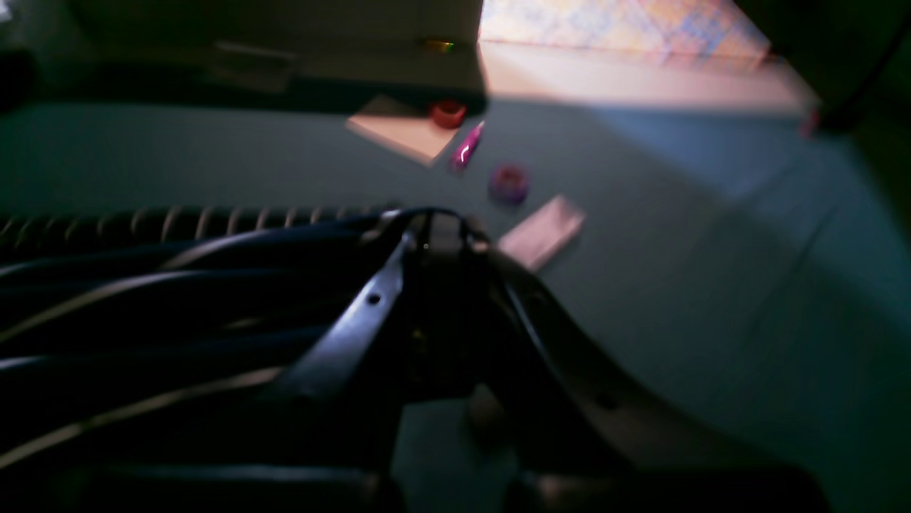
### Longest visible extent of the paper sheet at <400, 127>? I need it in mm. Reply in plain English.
Measured end to end, the paper sheet at <400, 127> is approximately 128 millimetres.

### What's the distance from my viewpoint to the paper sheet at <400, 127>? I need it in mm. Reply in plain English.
The distance from the camera to the paper sheet at <400, 127> is 521 millimetres.

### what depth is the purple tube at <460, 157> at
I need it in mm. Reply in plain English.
The purple tube at <460, 157> sits 499 millimetres from the camera.

